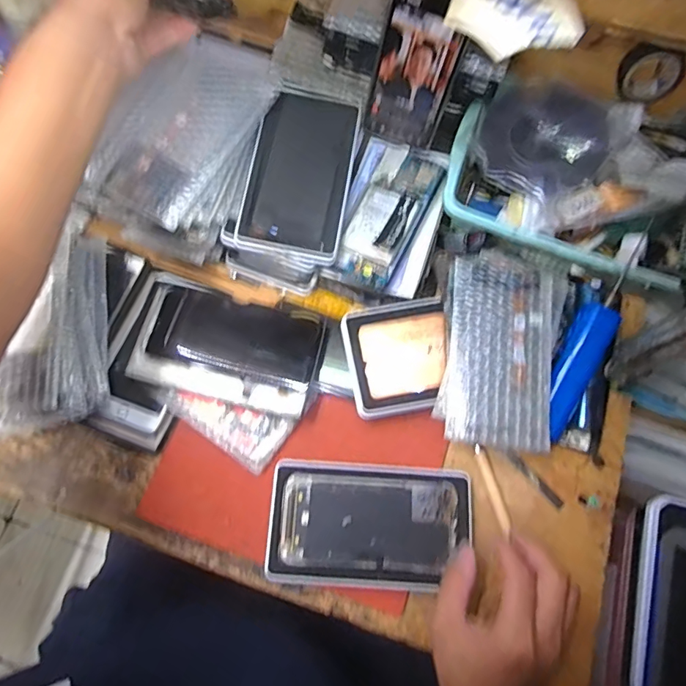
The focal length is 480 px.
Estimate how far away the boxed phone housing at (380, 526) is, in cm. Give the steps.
Edge pixels: (269, 521), (472, 533)
Real size ≈ 18.7 cm
Apparent size = √((472 - 269)² + (533 - 521)²) = 203 px
Depth = focal length × real size / apparent size = 480 × 18.7 / 203 = 44.2 cm
